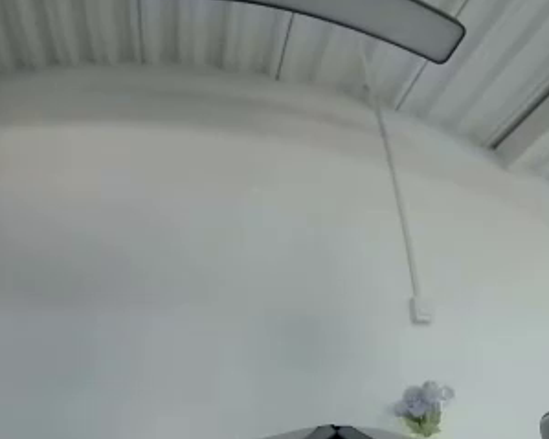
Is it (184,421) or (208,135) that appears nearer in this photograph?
(184,421)

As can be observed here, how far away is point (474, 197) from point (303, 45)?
4.035 ft

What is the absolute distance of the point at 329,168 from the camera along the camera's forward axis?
47.41 inches

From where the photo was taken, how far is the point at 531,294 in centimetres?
101.3

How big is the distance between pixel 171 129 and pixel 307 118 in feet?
2.050

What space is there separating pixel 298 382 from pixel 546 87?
2.149 metres

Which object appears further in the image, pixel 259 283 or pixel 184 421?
pixel 259 283

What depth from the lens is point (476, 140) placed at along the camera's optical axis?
1.673 metres

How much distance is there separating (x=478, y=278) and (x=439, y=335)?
398 mm

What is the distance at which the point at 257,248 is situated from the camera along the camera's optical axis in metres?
0.927

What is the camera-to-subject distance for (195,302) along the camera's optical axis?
0.796 metres

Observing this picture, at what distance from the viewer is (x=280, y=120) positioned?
1.337 metres

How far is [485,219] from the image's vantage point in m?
1.237

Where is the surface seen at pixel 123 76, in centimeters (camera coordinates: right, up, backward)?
(-79.1, 76.2, -140.4)

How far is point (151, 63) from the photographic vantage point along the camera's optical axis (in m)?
1.498

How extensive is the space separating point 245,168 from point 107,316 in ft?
2.317

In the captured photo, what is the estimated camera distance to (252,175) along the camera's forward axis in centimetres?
110.8

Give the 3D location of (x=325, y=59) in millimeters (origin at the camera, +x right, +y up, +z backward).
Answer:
(243, 876, -1458)

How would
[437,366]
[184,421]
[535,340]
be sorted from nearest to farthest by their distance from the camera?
1. [184,421]
2. [437,366]
3. [535,340]

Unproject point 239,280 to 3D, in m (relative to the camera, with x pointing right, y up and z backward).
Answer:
(-0.111, -0.184, -0.853)

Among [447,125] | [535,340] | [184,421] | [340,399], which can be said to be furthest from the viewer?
[447,125]

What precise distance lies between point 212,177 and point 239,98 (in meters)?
0.542
